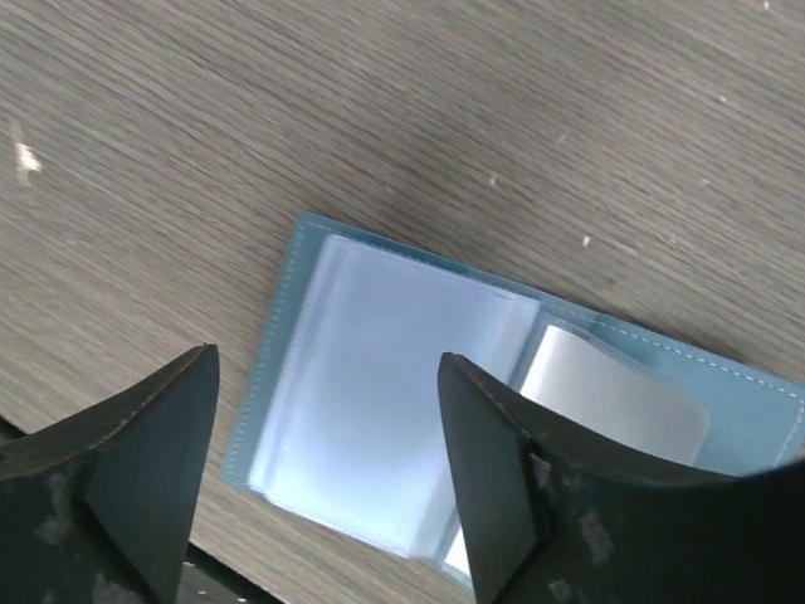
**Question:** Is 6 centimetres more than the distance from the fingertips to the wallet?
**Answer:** Yes

